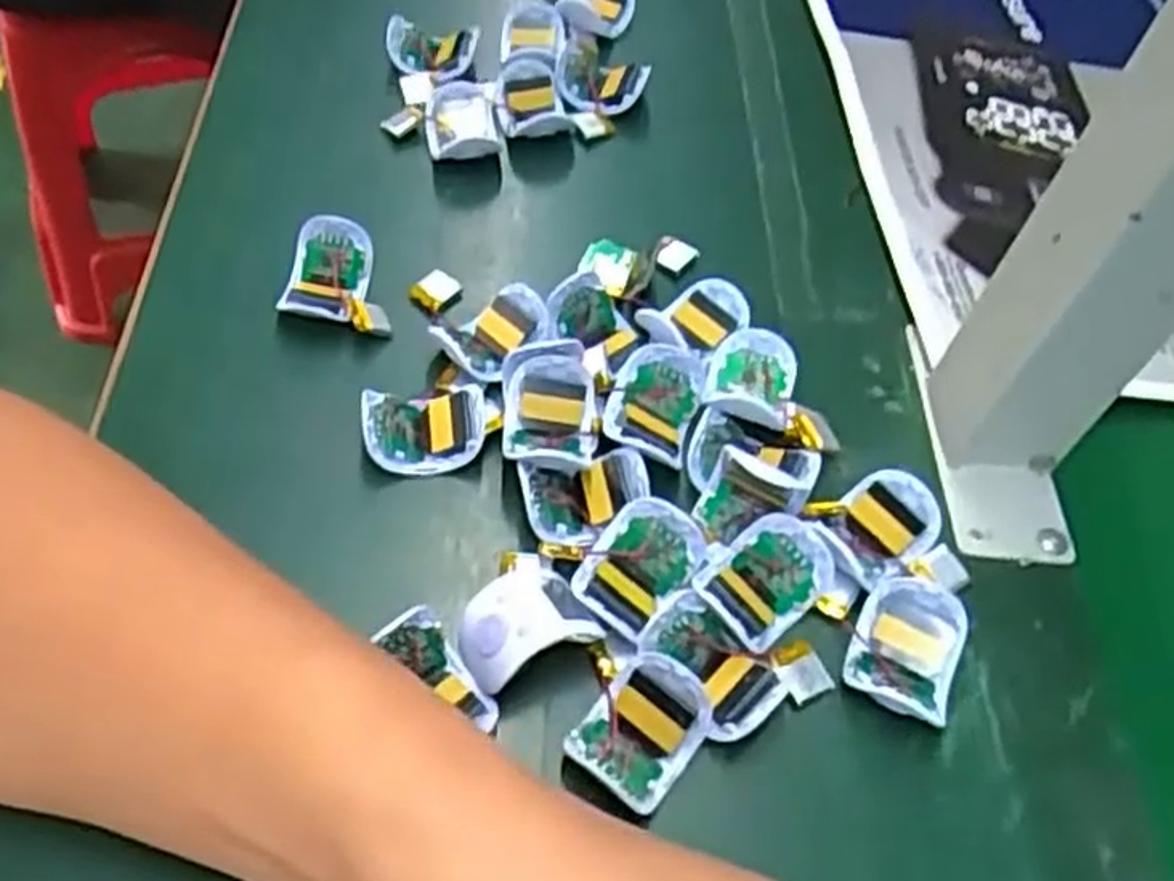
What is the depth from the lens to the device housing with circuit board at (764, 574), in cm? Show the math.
Edge pixels: (721, 621), (817, 532)
Real size parallel to the image plane ≈ 4.1 cm
Apparent size = √((817 − 721)² + (621 − 532)²) = 131 px
Focal length ≈ 1070 px
Depth = focal length × real size / apparent size = 1070 × 4.1 / 131 = 33.5 cm
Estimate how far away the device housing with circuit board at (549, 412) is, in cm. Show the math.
Edge pixels: (564, 340), (564, 468)
Real size parallel to the image plane ≈ 4.4 cm
Apparent size = 468 − 340 = 128 px
Depth = focal length × real size / apparent size = 1070 × 4.4 / 128 = 36.8 cm
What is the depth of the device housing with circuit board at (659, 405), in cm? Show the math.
Edge pixels: (679, 347), (644, 456)
Real size parallel to the image plane ≈ 3.9 cm
Apparent size = √((679 − 644)² + (456 − 347)²) = 114 px
Depth = focal length × real size / apparent size = 1070 × 3.9 / 114 = 36.6 cm
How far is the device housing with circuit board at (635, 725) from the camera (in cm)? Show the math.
Edge pixels: (689, 671), (600, 786)
Real size parallel to the image plane ≈ 4.2 cm
Apparent size = √((689 − 600)² + (786 − 671)²) = 145 px
Depth = focal length × real size / apparent size = 1070 × 4.2 / 145 = 31.0 cm
